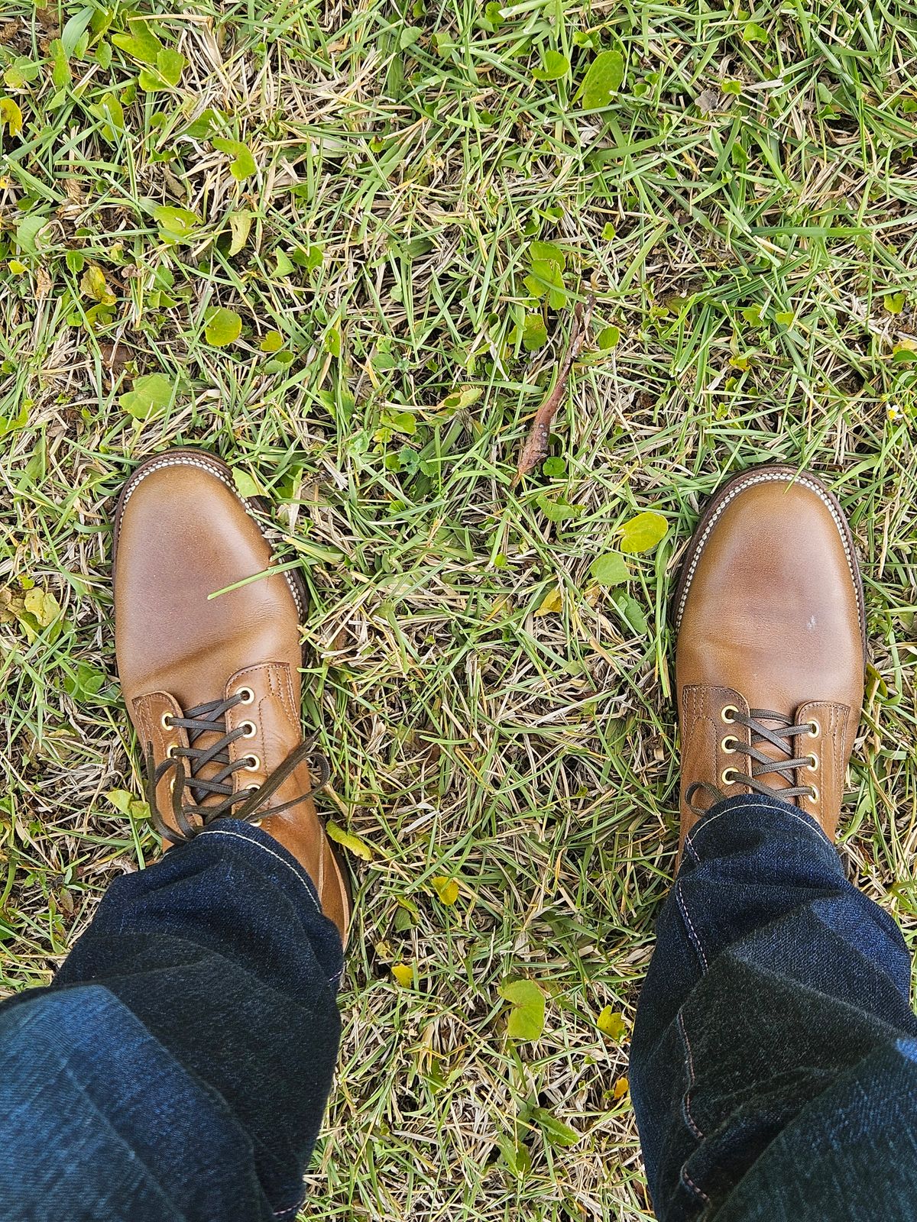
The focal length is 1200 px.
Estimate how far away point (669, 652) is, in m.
0.67
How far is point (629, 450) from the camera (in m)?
0.65
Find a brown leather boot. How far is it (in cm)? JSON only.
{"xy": [217, 666], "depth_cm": 67.1}
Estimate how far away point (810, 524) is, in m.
0.65
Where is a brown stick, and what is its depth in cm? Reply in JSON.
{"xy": [555, 394], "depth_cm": 64.0}
